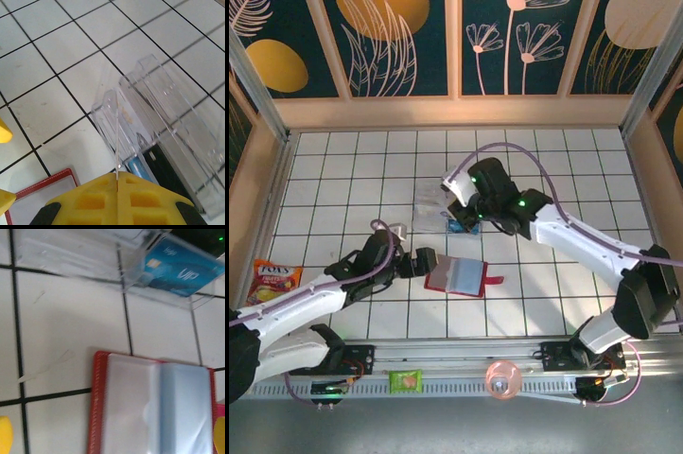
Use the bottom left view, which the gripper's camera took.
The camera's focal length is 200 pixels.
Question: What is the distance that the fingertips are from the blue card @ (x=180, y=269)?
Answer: 16.7 cm.

